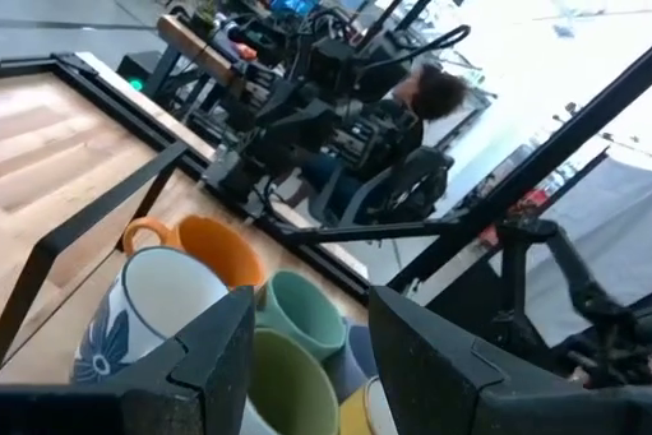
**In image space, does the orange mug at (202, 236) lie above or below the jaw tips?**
above

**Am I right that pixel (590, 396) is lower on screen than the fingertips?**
yes

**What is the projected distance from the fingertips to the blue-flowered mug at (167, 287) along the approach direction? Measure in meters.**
about 0.151 m

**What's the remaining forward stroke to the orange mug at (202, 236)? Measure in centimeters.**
about 25.7 cm

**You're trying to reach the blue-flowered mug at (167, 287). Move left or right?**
left

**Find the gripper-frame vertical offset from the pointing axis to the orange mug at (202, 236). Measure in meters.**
down by 0.076 m

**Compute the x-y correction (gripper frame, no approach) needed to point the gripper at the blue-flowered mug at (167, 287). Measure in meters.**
left by 0.085 m / down by 0.073 m

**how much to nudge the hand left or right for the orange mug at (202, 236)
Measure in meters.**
left by 0.082 m

